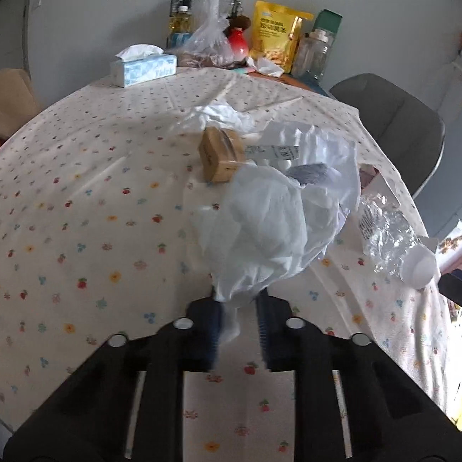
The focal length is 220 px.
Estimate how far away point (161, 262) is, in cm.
13.3
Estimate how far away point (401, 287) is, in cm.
15.2
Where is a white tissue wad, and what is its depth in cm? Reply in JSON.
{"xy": [269, 226], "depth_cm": 9.9}
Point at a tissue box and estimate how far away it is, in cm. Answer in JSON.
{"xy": [125, 73], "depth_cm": 32.0}
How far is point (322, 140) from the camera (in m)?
0.191
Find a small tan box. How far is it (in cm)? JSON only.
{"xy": [222, 154], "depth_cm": 16.7}
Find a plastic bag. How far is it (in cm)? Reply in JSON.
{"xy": [208, 48], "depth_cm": 48.3}
